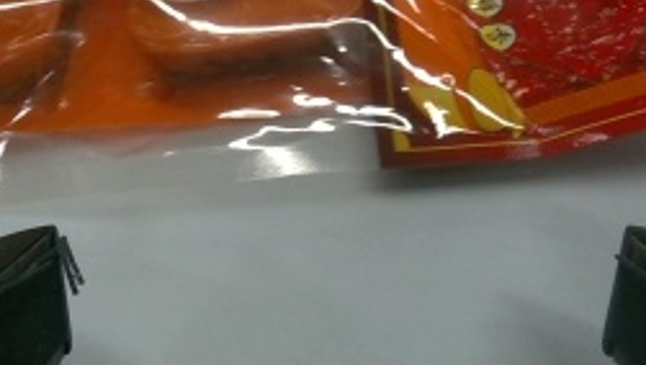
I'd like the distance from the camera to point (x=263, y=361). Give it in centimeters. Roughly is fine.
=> 11
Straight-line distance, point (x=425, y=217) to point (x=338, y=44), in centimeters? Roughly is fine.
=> 4
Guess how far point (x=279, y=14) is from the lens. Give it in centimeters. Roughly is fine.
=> 13
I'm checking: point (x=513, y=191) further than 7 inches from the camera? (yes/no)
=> no
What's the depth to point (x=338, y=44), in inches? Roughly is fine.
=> 5
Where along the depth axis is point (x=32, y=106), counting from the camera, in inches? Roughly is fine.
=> 5
